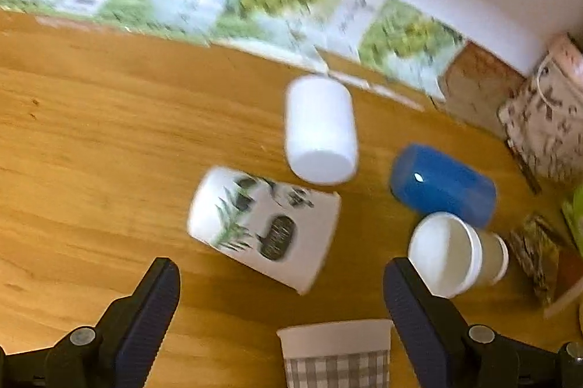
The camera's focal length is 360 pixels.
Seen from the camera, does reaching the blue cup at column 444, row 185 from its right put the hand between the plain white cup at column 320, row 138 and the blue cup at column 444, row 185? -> No
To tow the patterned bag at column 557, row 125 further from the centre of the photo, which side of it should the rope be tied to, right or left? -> Right
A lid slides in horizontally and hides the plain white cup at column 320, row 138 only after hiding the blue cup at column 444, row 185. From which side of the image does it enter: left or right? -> Right
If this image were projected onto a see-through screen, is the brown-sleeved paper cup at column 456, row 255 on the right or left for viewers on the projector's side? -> Right
